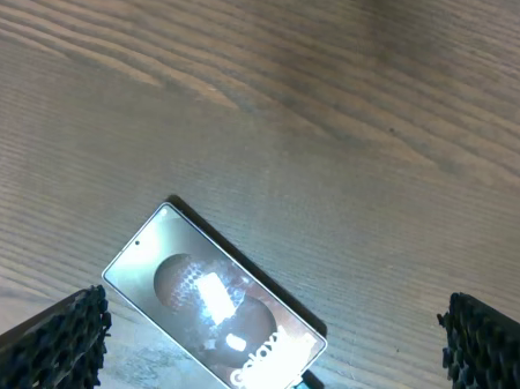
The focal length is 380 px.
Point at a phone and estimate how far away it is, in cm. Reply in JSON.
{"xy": [175, 274], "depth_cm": 27.7}
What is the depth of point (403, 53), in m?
0.288
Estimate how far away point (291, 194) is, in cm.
28.8
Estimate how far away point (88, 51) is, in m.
0.284
